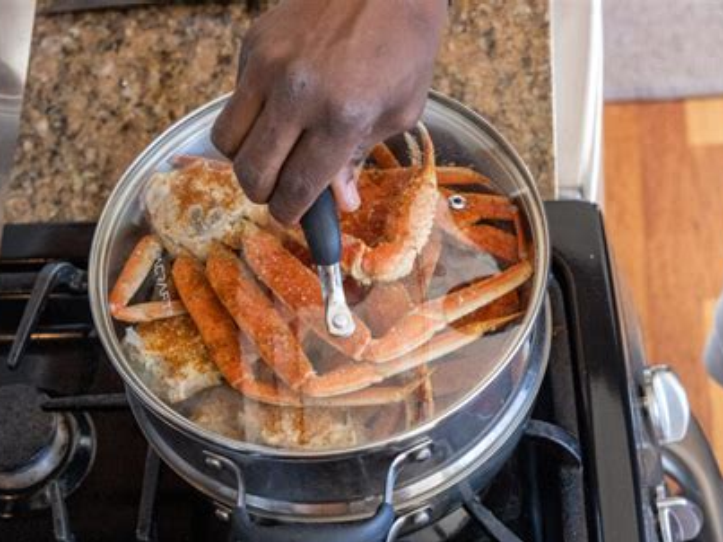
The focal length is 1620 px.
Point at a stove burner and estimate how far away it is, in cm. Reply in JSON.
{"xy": [27, 449], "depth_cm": 112.2}
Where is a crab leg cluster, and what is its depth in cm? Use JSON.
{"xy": [286, 291], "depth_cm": 102.0}
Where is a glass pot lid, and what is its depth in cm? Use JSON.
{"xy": [268, 307], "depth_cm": 102.5}
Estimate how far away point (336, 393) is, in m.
0.99
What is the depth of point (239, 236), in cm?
105.6
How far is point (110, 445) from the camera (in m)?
1.15
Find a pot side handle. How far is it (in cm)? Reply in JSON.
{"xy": [316, 532], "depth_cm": 97.5}
